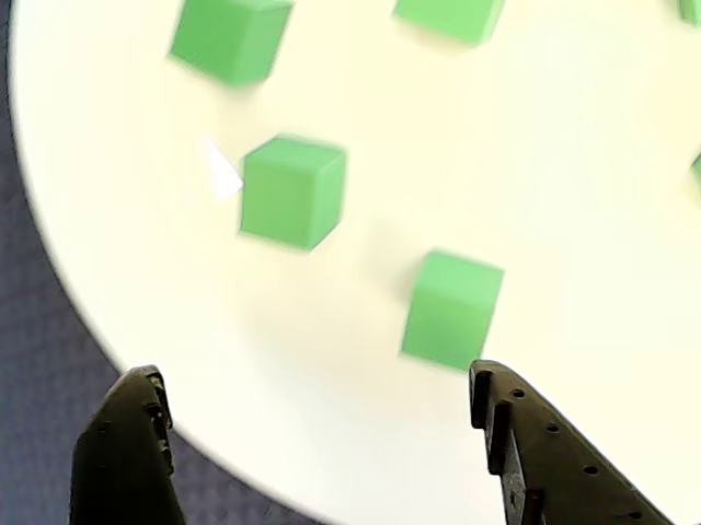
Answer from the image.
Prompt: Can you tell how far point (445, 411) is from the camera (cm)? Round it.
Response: Around 18 centimetres

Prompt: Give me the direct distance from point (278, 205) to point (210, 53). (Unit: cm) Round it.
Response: Around 4 centimetres

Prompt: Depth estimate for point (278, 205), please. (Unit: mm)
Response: Around 147 millimetres

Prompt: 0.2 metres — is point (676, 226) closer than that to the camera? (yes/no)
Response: Yes

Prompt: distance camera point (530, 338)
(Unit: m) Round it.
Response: Around 0.18 metres

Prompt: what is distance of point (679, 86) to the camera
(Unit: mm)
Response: Around 136 millimetres

